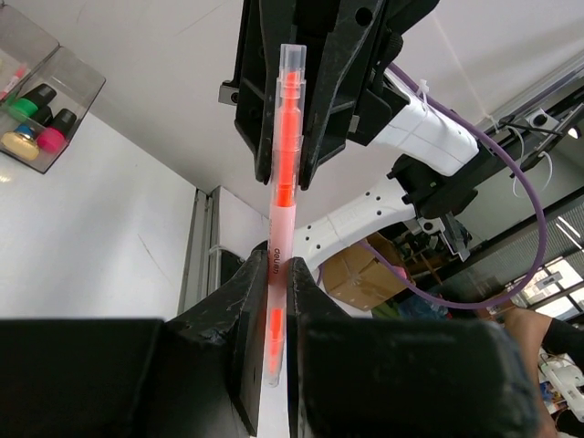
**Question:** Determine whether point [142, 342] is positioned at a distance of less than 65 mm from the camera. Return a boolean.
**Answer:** true

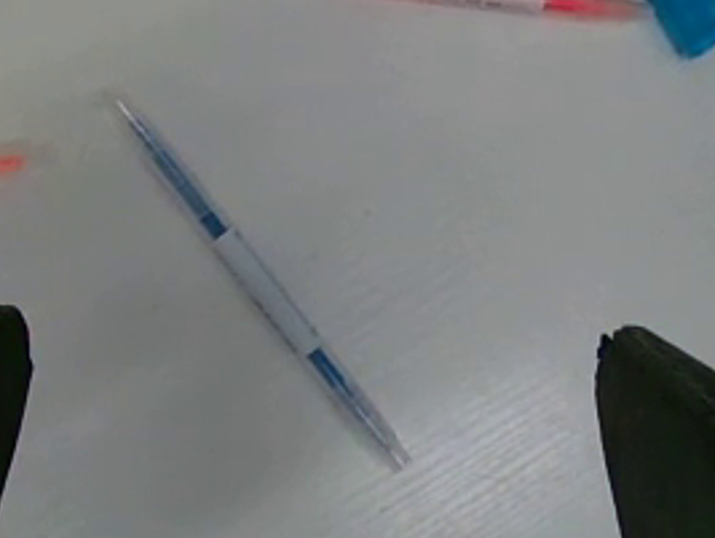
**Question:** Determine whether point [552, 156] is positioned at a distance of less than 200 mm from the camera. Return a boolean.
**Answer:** false

